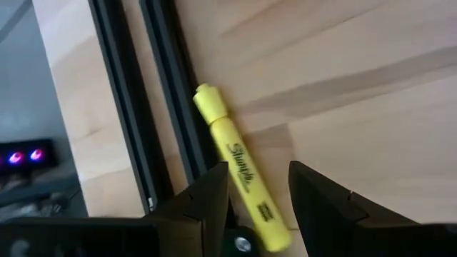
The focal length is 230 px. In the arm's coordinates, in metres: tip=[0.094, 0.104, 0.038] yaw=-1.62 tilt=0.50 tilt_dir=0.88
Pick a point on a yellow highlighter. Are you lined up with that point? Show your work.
Yellow highlighter: pixel (239, 173)
Going straight down, the gripper lands at: (276, 154)
Error right in the picture ≈ -0.027 m
Error up in the picture ≈ -0.015 m
Picture right, in the arm's axes = (cos(yaw), sin(yaw)) = (cos(-1.62), sin(-1.62)) = (-0.049, -0.999)
Picture up, in the arm's axes = (-sin(yaw), cos(yaw)) = (0.999, -0.049)
Move = error right × picture right + error up × picture up = -0.027 × (-0.049, -0.999) + (-0.015) × (0.999, -0.049) = (-0.014, 0.028) m
Target = tip + move = (0.094, 0.104) + (-0.014, 0.028) = (0.080, 0.132) m
Distance to move = √((-0.014)² + 0.028²) = 0.031 m
Lined up (within 0.02 m)? 0.031 ≥ 0.02, so no
